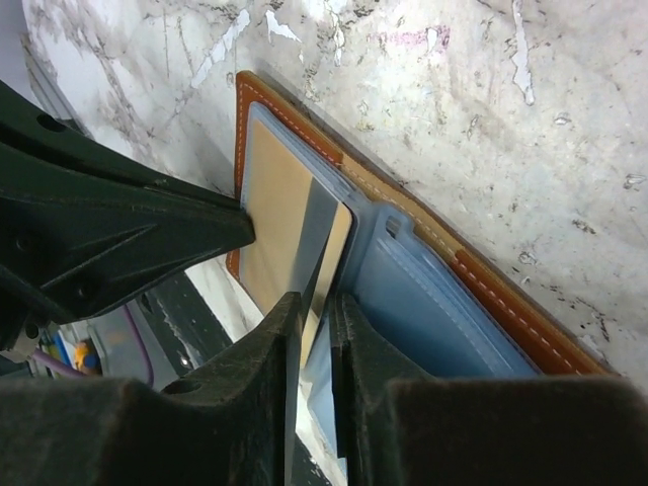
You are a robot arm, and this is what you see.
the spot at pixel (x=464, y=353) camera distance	102 millimeters.
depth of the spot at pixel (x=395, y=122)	116 millimeters.
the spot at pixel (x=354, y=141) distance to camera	130 millimeters.
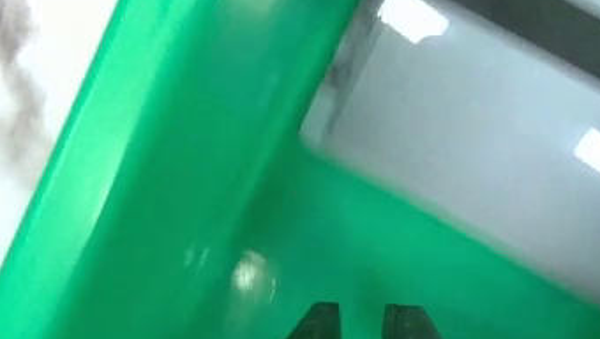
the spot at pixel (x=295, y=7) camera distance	140 millimeters.
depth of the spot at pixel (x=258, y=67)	138 millimeters.
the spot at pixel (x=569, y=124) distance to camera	153 millimeters.
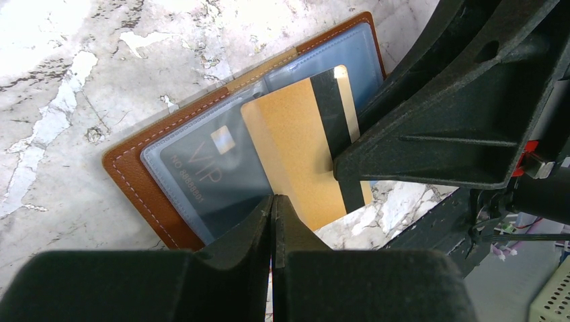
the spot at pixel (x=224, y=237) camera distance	90 millimeters.
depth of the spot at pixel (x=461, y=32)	135 millimeters.
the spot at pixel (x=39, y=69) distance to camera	95 millimeters.
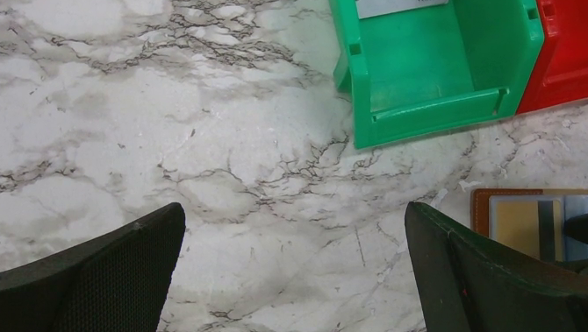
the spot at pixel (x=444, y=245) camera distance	106 millimeters.
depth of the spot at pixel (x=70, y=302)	81 millimeters.
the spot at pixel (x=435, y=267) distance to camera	113 millimeters.
